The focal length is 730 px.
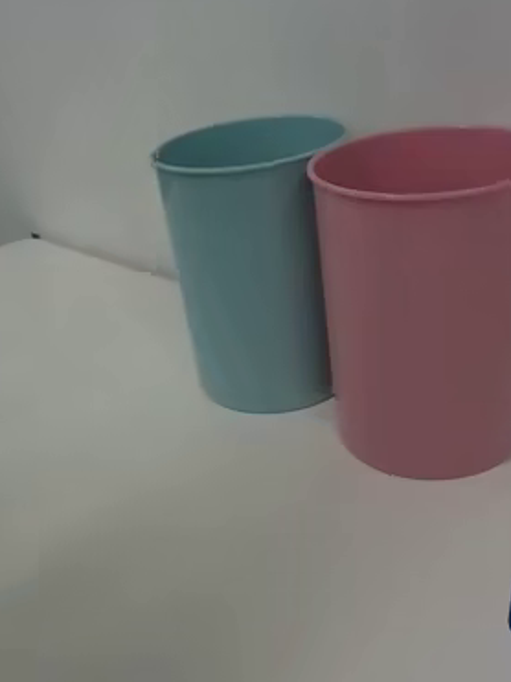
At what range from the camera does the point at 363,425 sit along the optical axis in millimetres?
552

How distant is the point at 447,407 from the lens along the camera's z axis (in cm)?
50.6

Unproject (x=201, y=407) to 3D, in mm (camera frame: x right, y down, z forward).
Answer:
(-50, 62, 668)

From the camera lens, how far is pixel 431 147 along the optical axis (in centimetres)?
56.6

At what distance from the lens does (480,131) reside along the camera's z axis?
54.5cm

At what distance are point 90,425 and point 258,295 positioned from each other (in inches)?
8.12

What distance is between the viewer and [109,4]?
2.651ft

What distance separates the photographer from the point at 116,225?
987 millimetres

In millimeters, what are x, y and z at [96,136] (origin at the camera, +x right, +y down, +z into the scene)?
(-202, -258, 933)

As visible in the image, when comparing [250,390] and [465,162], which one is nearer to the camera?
[465,162]

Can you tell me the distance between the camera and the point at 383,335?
496 mm

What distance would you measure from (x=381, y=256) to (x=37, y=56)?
68.4cm

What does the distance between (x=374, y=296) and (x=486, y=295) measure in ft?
0.232

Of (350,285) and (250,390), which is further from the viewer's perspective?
(250,390)

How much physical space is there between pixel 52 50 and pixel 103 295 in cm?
31.1

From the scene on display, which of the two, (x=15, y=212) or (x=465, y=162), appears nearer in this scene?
(x=465, y=162)

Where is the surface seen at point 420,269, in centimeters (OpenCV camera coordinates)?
(10.2, -4.4, 45.9)

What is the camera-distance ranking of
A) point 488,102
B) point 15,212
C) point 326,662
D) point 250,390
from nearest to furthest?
point 326,662
point 488,102
point 250,390
point 15,212

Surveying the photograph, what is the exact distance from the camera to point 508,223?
446 millimetres

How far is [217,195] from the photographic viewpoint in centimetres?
54.6

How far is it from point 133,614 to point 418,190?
0.381 metres

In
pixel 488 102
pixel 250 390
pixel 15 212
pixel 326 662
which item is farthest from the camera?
pixel 15 212

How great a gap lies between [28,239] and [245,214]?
703 millimetres
